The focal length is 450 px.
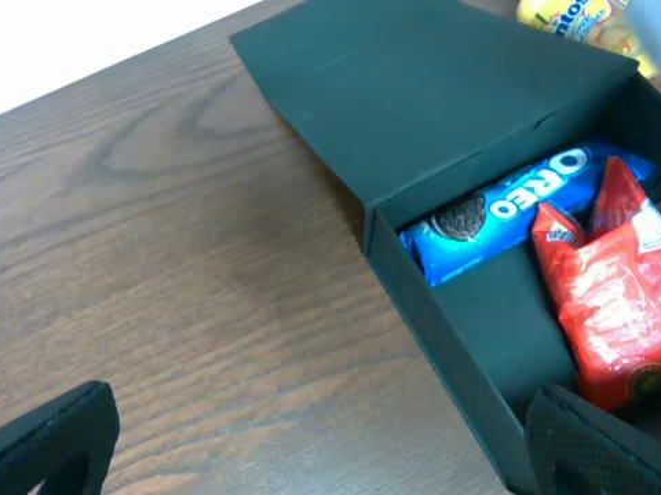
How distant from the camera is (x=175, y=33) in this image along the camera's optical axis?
1.352 feet

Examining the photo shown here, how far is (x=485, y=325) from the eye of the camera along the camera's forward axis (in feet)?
1.024

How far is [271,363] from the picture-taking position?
31.0cm

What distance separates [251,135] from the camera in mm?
373

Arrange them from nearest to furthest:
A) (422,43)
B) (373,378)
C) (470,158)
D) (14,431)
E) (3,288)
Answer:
1. (14,431)
2. (470,158)
3. (373,378)
4. (3,288)
5. (422,43)

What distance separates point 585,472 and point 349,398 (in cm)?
23.5

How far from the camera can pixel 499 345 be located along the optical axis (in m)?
0.307

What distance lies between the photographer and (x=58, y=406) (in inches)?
3.03

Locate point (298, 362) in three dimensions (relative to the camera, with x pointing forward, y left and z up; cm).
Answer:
(31.0, 2.3, -8.0)

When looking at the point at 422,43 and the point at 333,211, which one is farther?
the point at 422,43

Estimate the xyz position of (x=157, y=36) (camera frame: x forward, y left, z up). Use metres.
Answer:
(0.407, 0.160, 0.196)

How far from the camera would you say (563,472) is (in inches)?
3.28

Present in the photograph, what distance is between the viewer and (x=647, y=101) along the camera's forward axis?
0.950 ft

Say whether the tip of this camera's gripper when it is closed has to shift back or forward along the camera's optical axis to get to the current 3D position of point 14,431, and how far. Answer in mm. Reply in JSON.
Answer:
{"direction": "back", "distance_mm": 27}

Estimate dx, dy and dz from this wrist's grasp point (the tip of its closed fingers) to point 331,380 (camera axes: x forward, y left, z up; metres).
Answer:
(0.210, -0.004, -0.057)

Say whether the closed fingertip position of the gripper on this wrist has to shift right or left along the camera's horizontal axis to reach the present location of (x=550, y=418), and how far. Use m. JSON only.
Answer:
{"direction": "right", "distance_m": 0.046}

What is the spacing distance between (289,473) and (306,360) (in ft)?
0.236

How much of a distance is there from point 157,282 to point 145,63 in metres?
0.212

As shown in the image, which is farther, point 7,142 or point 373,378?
point 7,142

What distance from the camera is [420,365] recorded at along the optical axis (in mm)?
307

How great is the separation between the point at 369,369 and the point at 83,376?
0.202m

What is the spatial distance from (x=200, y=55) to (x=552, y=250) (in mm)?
337

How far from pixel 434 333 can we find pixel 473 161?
11.0 cm

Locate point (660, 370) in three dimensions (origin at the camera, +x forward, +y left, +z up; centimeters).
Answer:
(27.8, -20.2, -7.6)

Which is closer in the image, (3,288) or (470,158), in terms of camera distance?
(470,158)

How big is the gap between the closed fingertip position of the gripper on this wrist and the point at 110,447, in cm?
4.5

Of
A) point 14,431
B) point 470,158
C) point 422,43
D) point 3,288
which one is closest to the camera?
point 14,431
